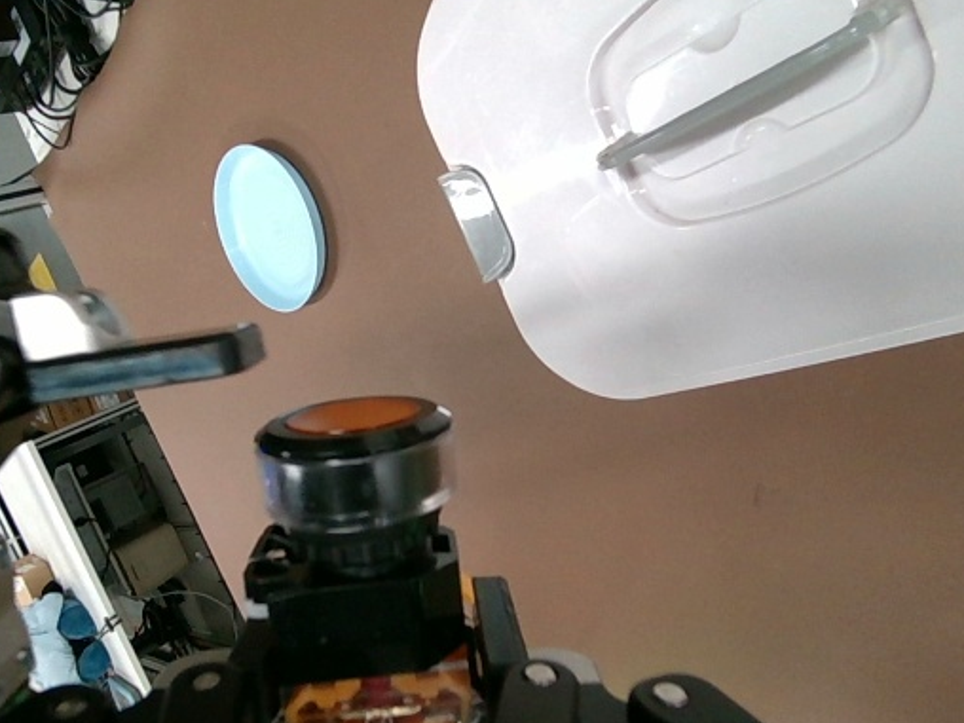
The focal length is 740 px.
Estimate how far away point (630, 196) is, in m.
0.345
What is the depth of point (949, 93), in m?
0.249
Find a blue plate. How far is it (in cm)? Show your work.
Position in the image: (268, 219)
Endpoints: (243, 144), (297, 308)
Apparent size = √((297 - 243)² + (308 - 144)²) = 173 px
Actual size ≈ 18.5 cm
Distance from the camera = focal length · actual size / apparent size = 740 · 18.5 / 173 = 79.1 cm
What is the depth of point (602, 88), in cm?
33.6
